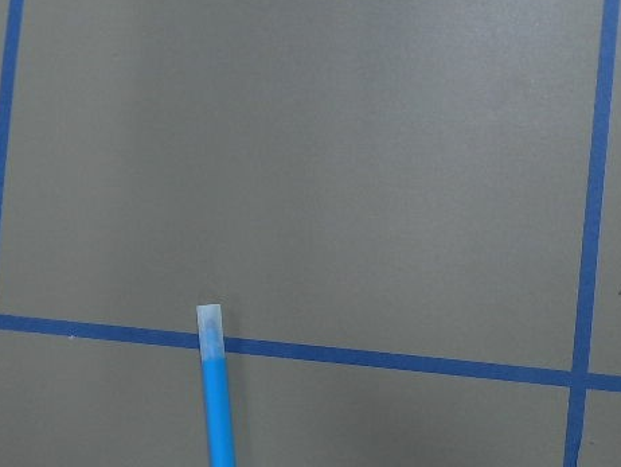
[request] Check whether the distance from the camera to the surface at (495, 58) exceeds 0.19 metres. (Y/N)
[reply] Y
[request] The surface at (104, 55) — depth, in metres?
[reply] 0.434 metres
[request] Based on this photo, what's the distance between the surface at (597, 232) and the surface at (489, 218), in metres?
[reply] 0.068 metres
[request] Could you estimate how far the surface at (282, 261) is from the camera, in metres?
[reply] 0.408 metres
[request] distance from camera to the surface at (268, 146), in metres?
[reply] 0.416 metres
